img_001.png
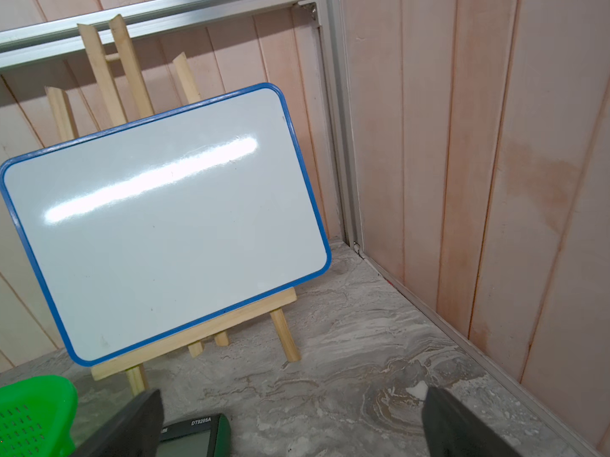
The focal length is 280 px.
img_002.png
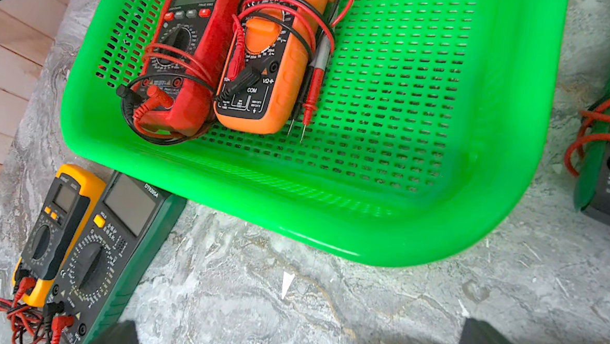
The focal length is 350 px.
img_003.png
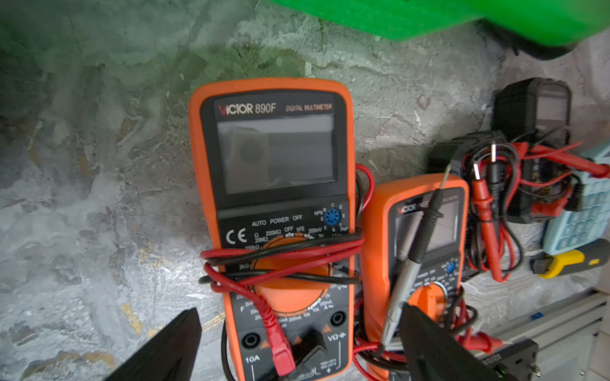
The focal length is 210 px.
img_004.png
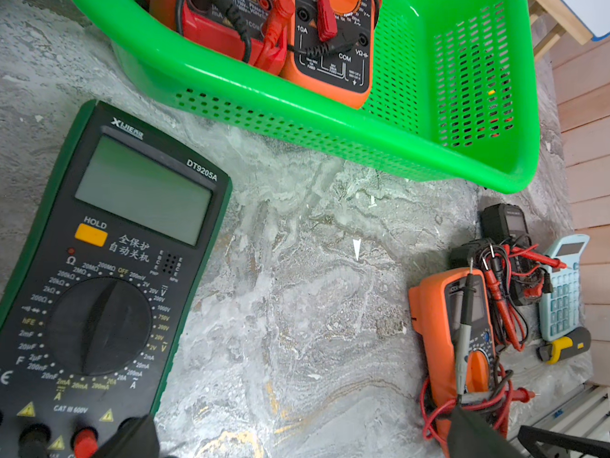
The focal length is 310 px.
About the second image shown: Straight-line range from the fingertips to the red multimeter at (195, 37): 11.2 inches.
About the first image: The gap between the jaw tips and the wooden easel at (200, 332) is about 9.5 inches.
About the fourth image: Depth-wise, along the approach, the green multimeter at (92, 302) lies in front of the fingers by 2.3 inches.
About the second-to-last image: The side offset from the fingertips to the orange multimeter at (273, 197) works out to 0.5 inches to the left.
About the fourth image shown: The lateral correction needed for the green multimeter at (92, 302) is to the left.
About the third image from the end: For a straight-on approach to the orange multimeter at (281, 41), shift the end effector 0.7 inches to the left and 1.2 inches up.
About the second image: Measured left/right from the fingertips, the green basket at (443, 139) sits 3.9 inches to the right.
